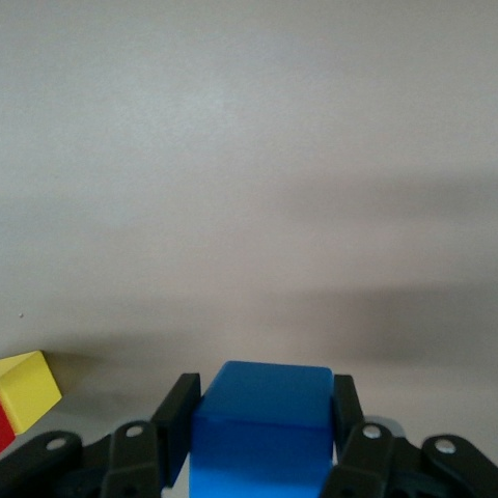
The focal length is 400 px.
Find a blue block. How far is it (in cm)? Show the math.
Location: (261, 425)
Endpoints: (192, 429), (332, 429)
Apparent span = 332 - 192 = 140 px
Physical span ~ 4.6 cm
Depth = focal length * physical span / apparent span = 400 * 4.6 / 140 = 13.1 cm
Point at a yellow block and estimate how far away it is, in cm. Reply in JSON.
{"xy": [22, 389], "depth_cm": 32.5}
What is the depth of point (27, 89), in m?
0.29
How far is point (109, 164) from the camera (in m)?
0.30
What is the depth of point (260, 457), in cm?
13.1
